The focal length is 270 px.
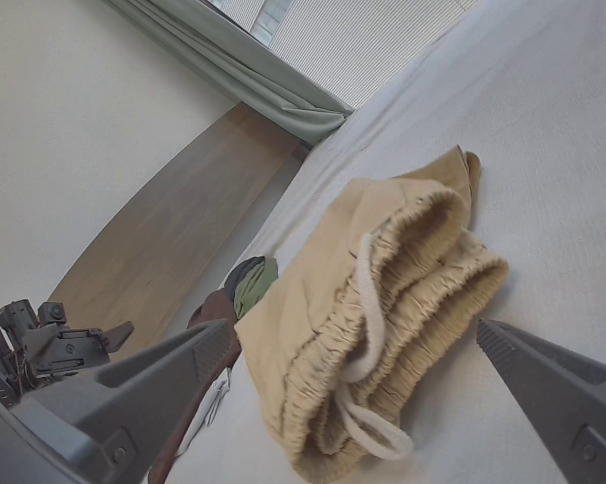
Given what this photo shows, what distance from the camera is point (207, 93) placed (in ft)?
4.07

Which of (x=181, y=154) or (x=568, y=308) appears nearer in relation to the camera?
(x=568, y=308)

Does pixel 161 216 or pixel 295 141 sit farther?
pixel 295 141

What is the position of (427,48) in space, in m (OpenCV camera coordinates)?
(0.396, -0.630, 0.661)

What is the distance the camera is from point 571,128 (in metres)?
0.10

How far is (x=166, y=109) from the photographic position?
3.715 ft

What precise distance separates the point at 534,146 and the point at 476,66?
0.794ft

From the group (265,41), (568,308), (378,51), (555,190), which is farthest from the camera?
(265,41)

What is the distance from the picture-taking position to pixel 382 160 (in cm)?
37.6

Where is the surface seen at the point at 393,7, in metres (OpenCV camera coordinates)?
(0.328, -0.914, 0.748)

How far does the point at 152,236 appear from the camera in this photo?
952 millimetres

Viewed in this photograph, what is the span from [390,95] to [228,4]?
1052mm

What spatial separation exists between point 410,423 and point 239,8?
1.54m

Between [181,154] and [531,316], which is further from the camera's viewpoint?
[181,154]

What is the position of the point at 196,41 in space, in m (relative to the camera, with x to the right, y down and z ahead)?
(-0.562, -0.931, 1.042)

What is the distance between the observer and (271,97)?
1.13 metres

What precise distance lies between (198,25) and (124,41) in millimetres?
512

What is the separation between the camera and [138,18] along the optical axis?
40.81 inches

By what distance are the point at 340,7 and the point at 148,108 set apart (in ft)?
3.23

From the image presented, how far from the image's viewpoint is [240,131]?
1.23 meters

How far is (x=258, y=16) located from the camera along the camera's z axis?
0.99 metres

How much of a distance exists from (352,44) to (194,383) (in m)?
1.25

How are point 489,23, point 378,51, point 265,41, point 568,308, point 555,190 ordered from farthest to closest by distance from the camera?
point 265,41 > point 378,51 > point 489,23 > point 555,190 > point 568,308
